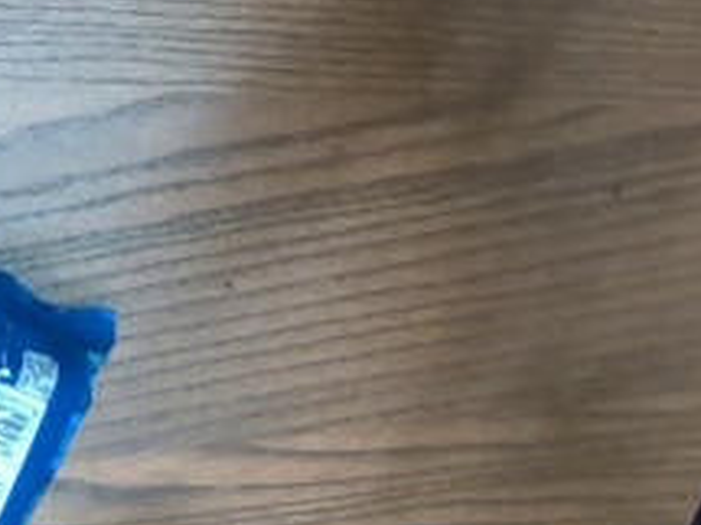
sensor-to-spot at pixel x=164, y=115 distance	347 millimetres
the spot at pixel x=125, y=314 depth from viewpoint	344 millimetres
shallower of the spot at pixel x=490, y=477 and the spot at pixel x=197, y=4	The spot at pixel x=197, y=4
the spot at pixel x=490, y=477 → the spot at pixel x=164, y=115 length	189 millimetres
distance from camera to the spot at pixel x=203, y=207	355 millimetres
